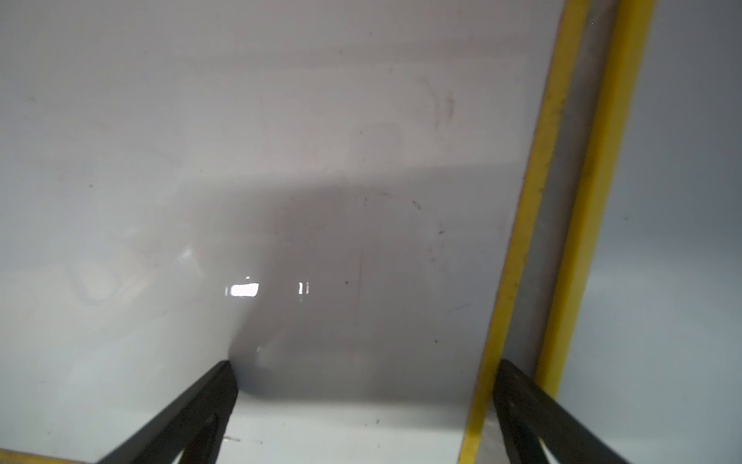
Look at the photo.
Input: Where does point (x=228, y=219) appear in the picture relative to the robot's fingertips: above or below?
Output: above
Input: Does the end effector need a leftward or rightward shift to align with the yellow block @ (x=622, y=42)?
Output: right
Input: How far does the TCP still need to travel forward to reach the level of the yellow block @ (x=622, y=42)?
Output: 0.023m
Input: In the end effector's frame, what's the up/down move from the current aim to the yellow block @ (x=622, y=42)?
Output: up 0.098m
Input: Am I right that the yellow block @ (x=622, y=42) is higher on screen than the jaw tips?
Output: yes
